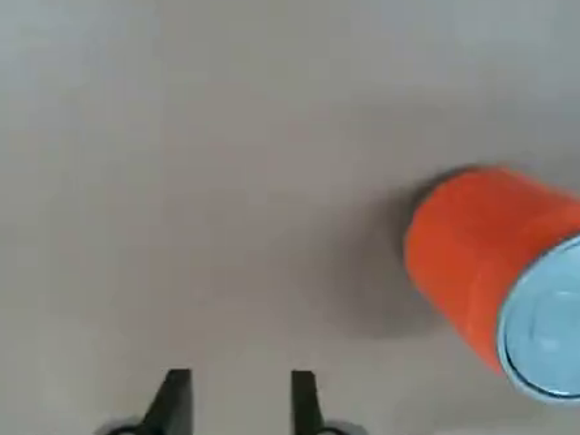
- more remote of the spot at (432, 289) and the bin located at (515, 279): The spot at (432, 289).
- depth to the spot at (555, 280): 409 millimetres.
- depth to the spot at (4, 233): 537 millimetres.
